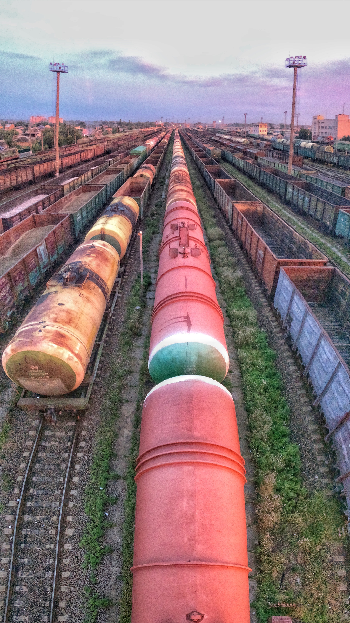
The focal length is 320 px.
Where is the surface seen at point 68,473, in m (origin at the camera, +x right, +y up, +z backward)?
(-2.94, -4.45, -8.71)

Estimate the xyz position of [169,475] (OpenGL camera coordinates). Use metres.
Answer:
(-0.09, -2.63, -5.08)

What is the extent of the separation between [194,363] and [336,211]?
799 inches

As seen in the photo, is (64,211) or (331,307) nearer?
(331,307)

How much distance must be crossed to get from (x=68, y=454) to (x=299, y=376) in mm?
7960

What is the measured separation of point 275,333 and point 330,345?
14.5ft

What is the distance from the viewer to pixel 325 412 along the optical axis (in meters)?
9.25

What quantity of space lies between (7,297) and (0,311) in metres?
0.73

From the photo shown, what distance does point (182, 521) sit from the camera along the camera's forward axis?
4.62 meters

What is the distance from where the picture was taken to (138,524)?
5.23m

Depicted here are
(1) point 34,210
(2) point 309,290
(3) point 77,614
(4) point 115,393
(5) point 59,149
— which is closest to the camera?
(3) point 77,614

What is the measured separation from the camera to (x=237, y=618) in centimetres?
434

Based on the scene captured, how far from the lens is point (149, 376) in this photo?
12.0 metres

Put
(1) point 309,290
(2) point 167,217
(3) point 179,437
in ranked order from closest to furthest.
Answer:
(3) point 179,437 → (1) point 309,290 → (2) point 167,217

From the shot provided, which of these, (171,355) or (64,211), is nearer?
(171,355)

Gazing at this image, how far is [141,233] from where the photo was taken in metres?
19.1

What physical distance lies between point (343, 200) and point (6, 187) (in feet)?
111

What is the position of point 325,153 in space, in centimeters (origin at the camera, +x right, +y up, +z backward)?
(2670, 2819, -5638)

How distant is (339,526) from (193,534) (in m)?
4.97

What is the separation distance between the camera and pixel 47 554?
7316mm

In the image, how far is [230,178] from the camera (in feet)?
106

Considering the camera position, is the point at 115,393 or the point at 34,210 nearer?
the point at 115,393

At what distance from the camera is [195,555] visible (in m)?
4.36
